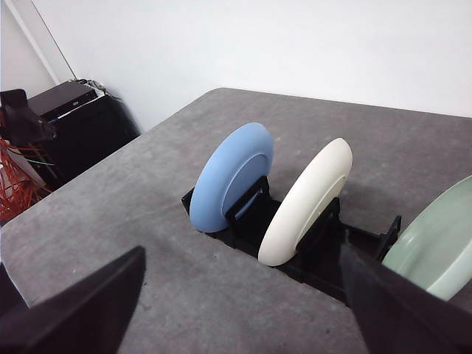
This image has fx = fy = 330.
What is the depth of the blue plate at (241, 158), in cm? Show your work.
Actual size ≈ 18.5 cm
Edge pixels: (192, 224), (266, 130)
Size in the image = √((266 - 192)² + (224 - 130)²) = 120 px
Depth = focal length · actual size / size in the image = 330 · 18.5 / 120 = 50.9 cm
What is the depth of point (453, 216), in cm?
40.9
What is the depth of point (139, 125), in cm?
184.0
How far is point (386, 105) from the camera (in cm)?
77.3
